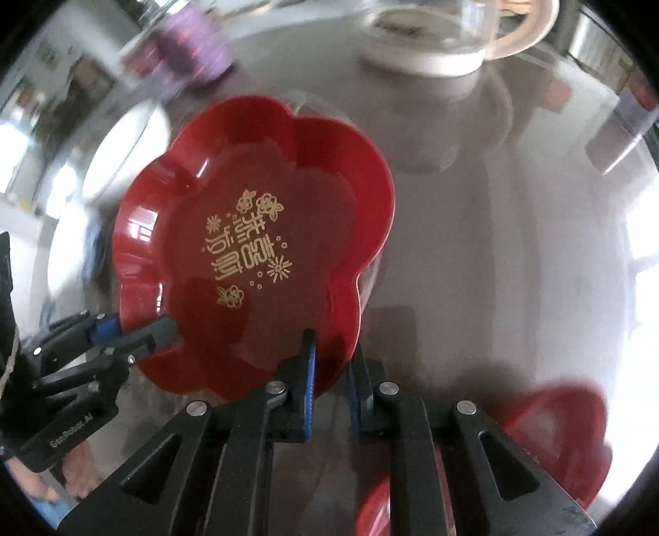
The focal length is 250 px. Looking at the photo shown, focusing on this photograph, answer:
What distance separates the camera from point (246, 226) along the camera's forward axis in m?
0.15

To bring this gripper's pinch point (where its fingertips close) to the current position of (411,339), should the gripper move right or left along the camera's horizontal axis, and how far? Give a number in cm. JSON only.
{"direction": "right", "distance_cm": 4.7}

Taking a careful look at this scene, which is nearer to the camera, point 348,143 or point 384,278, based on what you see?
point 348,143

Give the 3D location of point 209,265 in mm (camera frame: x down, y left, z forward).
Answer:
(-5, 75, 152)

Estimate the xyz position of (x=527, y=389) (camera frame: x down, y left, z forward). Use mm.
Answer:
(73, -126, 108)

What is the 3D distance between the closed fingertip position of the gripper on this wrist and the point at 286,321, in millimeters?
25

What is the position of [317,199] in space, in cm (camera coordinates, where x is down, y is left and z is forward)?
(-4.1, 0.5, 13.7)

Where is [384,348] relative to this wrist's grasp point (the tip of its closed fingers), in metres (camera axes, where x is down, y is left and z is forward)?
(0.005, -0.031, 0.006)

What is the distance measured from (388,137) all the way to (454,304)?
4.85 inches

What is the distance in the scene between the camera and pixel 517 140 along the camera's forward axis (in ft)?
0.46

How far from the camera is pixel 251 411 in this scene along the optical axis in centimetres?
6.5

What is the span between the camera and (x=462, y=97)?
0.16 meters

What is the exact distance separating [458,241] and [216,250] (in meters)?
0.15

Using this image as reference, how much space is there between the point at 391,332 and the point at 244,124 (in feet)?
0.52

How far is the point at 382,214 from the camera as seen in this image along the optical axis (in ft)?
0.35

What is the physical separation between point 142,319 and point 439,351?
190mm

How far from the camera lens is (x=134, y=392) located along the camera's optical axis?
16.4cm

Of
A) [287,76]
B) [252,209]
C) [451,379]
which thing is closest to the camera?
[451,379]

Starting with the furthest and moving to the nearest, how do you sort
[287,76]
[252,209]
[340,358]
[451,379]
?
[287,76] → [252,209] → [451,379] → [340,358]

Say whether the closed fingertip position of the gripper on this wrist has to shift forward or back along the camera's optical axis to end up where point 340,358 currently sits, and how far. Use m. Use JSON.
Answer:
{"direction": "back", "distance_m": 0.028}

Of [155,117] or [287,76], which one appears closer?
[155,117]

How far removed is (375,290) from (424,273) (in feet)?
0.10

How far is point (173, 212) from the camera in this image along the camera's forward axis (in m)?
0.17

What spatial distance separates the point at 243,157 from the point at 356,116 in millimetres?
93

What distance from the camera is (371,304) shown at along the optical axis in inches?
5.58

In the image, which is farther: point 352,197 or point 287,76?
point 287,76

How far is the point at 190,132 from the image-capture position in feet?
0.44
